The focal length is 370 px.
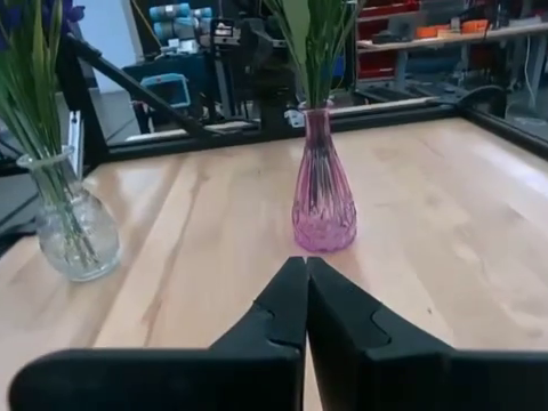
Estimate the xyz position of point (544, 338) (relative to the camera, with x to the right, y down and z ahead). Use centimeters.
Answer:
(19.0, 9.4, 25.7)

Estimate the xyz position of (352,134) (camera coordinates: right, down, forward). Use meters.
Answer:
(0.152, -0.139, 0.718)

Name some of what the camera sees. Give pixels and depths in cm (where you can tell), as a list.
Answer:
- clear vase [74, 223]
- pink vase [322, 182]: 36.4 cm

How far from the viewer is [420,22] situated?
304.0 cm

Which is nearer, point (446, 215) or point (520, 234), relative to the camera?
point (520, 234)

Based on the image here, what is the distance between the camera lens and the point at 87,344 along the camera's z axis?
0.997 feet

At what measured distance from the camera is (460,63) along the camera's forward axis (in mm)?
3231

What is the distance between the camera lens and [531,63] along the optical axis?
133.84 inches

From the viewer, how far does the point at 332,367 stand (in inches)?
2.96

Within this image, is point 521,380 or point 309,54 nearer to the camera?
point 521,380

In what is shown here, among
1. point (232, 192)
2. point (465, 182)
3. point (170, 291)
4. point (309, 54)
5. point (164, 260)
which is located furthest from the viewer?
point (232, 192)

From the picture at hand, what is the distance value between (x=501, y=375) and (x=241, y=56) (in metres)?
0.54

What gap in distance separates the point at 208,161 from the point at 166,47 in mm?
2373

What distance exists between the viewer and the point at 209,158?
688mm

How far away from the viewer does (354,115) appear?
0.76 metres

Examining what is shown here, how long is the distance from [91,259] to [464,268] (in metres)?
0.36

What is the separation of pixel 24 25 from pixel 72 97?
42.3 centimetres

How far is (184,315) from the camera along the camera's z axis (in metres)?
0.32
